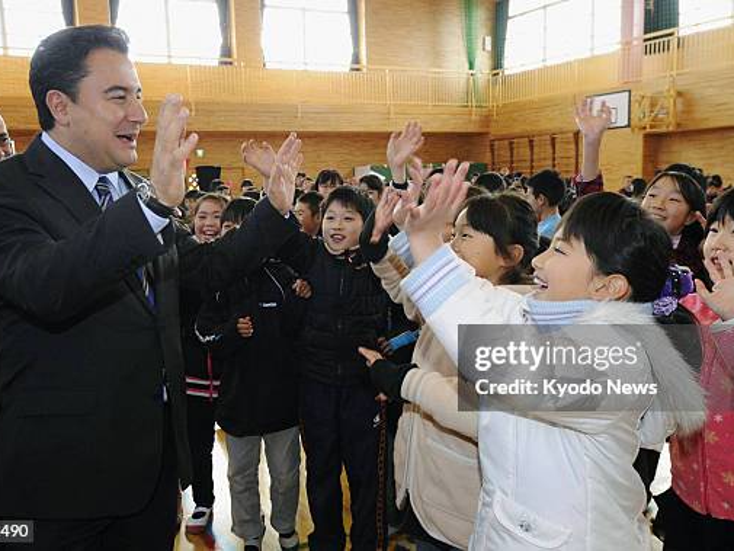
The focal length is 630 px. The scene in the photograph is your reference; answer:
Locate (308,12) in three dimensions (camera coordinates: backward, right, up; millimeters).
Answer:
(-17186, -1569, 7121)

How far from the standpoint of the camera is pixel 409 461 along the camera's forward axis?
7.16 feet

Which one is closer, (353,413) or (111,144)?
(111,144)

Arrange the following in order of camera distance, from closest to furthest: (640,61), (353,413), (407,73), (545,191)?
(353,413)
(545,191)
(640,61)
(407,73)

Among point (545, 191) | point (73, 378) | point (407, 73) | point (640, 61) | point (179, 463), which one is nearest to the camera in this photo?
point (73, 378)

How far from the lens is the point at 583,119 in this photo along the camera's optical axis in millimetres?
3202

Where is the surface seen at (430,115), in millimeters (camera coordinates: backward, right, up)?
(-17175, 1740, 4340)

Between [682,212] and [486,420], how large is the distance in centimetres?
202

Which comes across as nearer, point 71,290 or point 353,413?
point 71,290

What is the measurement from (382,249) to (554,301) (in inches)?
43.9

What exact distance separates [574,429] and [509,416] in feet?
0.50

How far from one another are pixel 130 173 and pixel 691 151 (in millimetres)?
13467

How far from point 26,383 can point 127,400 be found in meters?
0.23

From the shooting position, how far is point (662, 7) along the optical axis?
14144 millimetres

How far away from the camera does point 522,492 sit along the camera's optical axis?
141 centimetres

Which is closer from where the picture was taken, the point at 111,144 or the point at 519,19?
the point at 111,144

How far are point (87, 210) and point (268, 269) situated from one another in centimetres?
156

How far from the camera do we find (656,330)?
1359 mm

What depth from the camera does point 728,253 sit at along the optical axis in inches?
69.0

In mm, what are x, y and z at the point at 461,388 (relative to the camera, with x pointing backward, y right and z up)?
(-1765, 264, -316)

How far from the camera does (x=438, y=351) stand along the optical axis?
7.08 ft

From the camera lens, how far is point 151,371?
1.62 m

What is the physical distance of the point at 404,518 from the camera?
2375 millimetres
